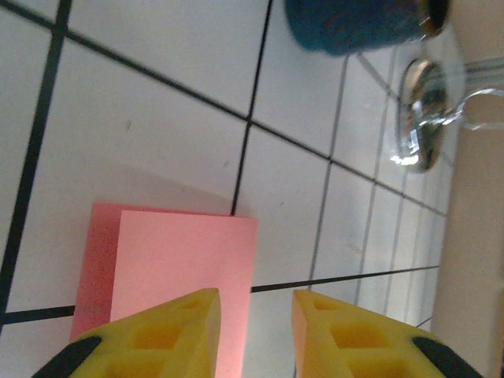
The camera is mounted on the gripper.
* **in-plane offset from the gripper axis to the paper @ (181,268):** 3cm left, 2cm down
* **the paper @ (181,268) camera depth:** 14cm
